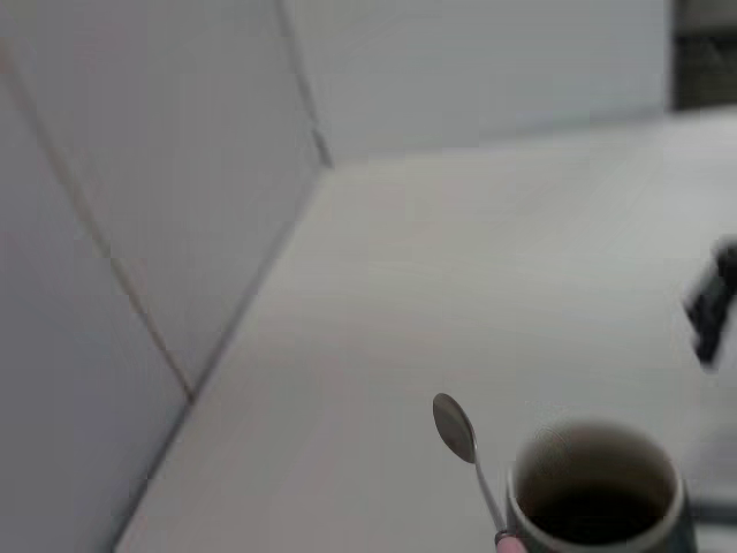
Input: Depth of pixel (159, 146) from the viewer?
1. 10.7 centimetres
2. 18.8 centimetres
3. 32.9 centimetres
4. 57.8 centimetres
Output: 4
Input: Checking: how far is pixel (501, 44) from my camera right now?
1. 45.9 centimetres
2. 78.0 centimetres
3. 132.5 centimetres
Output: 2
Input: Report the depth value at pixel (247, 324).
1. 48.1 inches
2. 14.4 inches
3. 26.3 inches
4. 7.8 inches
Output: 3
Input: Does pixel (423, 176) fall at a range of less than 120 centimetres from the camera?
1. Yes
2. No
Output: 1
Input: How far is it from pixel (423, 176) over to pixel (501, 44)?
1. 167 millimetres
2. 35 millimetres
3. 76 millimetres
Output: 1
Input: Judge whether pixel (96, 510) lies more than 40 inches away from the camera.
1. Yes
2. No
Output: 2
